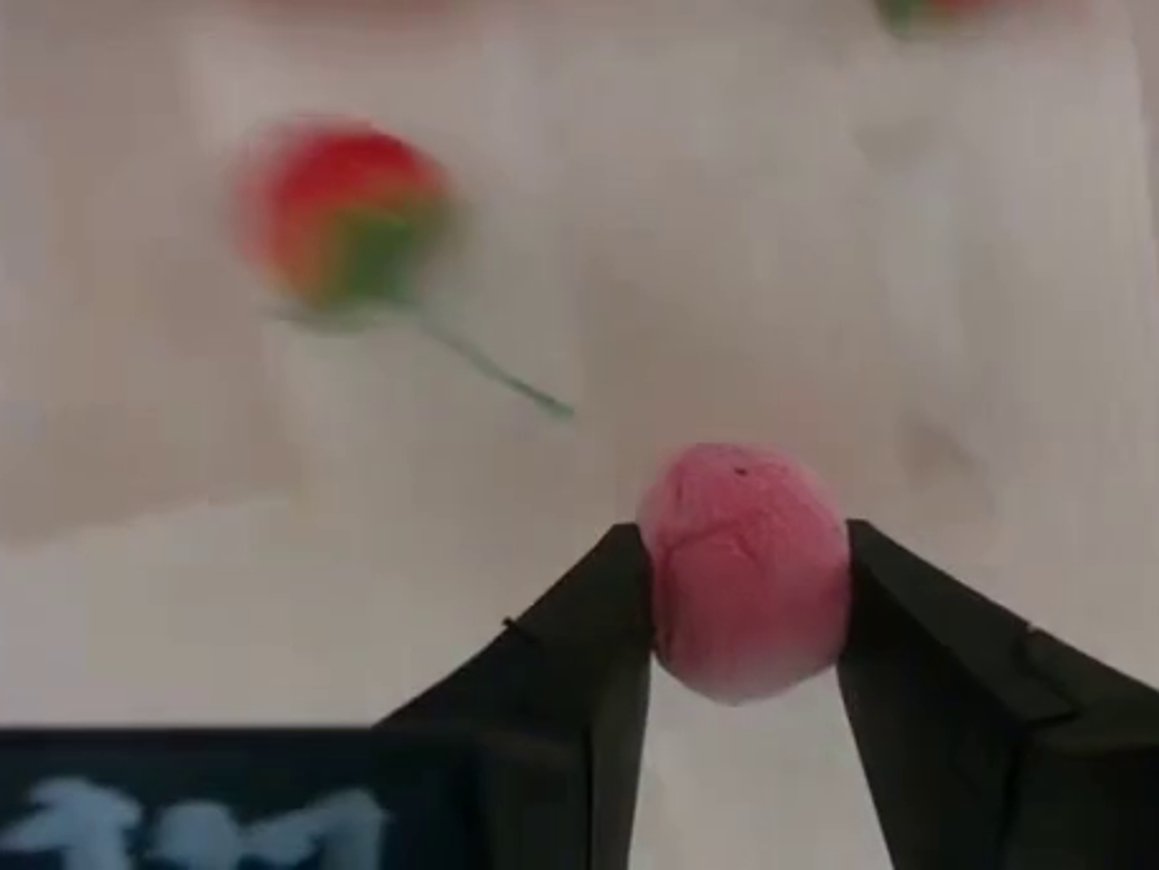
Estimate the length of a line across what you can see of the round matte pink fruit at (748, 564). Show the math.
True span ≈ 3.0 cm
Edges: (731, 444), (767, 696)
Span in pixels = √((767 − 731)² + (696 − 444)²) = 255 px
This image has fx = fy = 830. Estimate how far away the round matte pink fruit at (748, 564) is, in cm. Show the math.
Distance = focal length × true span / span in pixels = 830 × 3.0 / 255 = 9.8 cm
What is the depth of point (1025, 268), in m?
0.134
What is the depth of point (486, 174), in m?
0.125
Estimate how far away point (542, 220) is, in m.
0.126
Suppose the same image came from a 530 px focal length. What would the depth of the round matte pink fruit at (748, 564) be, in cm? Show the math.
Distance = focal length × true span / span in pixels = 530 × 3.0 / 255 = 6.2 cm
